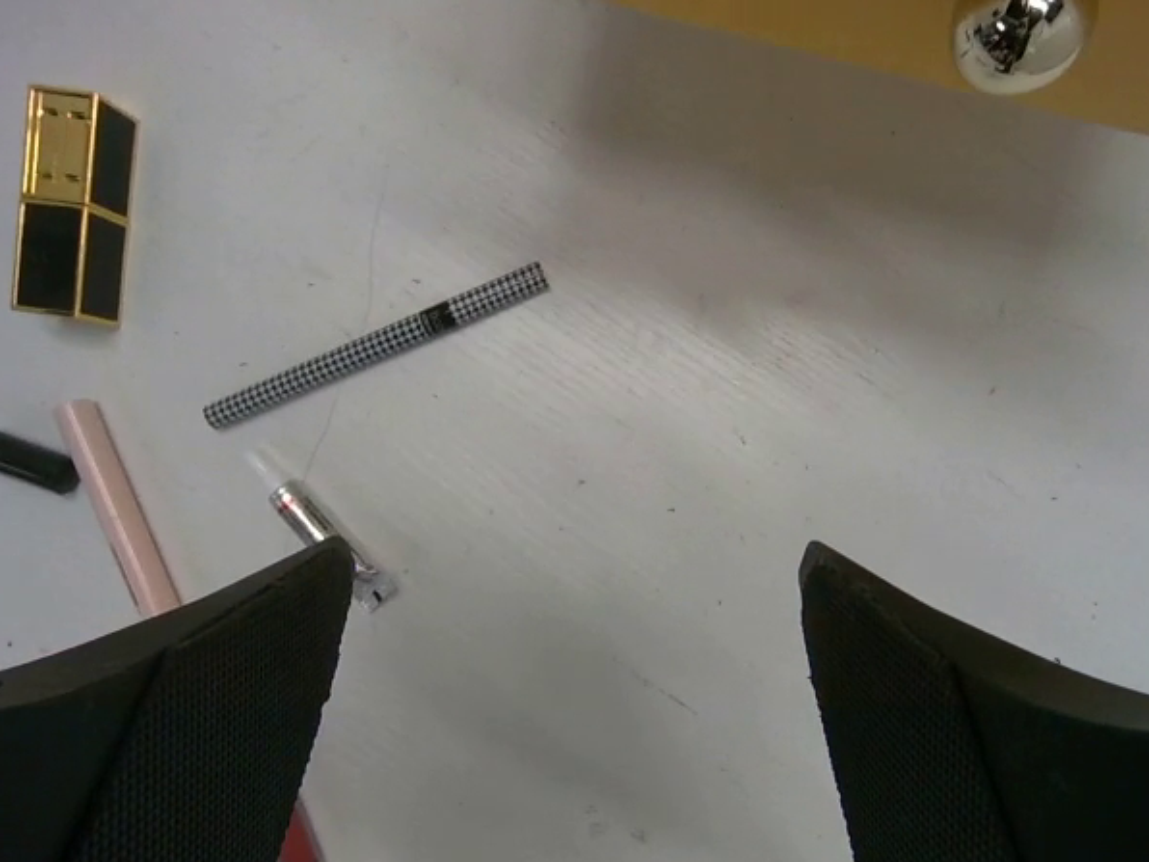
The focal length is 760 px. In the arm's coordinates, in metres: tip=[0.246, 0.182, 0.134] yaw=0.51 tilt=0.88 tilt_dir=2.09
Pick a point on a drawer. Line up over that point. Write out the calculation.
Drawer: at (1148, 72)
Going straight down, the gripper lands at: (594, 517)
Gap right in the image ≈ 0.111 m
Gap up in the image ≈ 0.095 m
Image right, in the arm's axes = (cos(yaw), sin(yaw)) = (cos(0.51), sin(0.51)) = (0.873, 0.488)
Image up, in the arm's axes = (-sin(yaw), cos(yaw)) = (-0.488, 0.873)
Move = gap right × image right + gap up × image up = 0.111 × (0.873, 0.488) + 0.095 × (-0.488, 0.873) = (0.051, 0.137) m
Goal = tip + move = (0.246, 0.182) + (0.051, 0.137) = (0.297, 0.319) m
Distance to move = √(0.051² + 0.137²) = 0.146 m
Lined up before the move (within 0.02 m)? 0.146 ≥ 0.02, so no
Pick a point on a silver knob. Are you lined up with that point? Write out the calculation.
Silver knob: at (1015, 47)
Going straight down, the gripper lands at: (594, 517)
Gap right in the image ≈ 0.076 m
Gap up in the image ≈ 0.090 m
Image right, in the arm's axes = (cos(yaw), sin(yaw)) = (cos(0.51), sin(0.51)) = (0.873, 0.488)
Image up, in the arm's axes = (-sin(yaw), cos(yaw)) = (-0.488, 0.873)
Move = gap right × image right + gap up × image up = 0.076 × (0.873, 0.488) + 0.090 × (-0.488, 0.873) = (0.022, 0.116) m
Goal = tip + move = (0.246, 0.182) + (0.022, 0.116) = (0.268, 0.298) m
Distance to move = √(0.022² + 0.116²) = 0.118 m
Lined up (within 0.02 m)? 0.118 ≥ 0.02, so no
